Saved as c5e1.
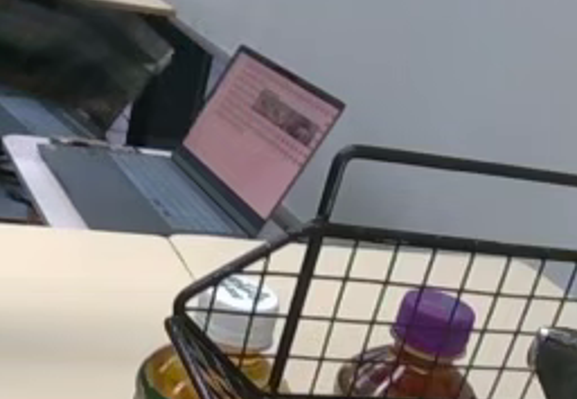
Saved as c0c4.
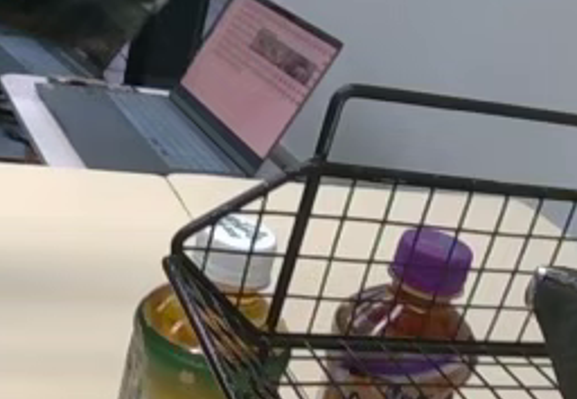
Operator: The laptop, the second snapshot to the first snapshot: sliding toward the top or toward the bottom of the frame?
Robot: toward the bottom
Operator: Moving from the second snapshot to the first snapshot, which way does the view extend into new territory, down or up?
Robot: up
